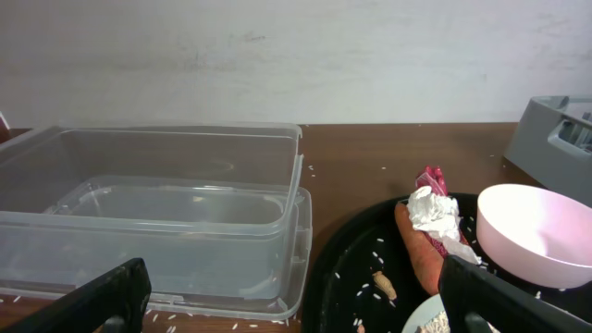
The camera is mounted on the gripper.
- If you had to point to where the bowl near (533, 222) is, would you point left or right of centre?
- right
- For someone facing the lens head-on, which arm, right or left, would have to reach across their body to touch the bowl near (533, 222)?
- right
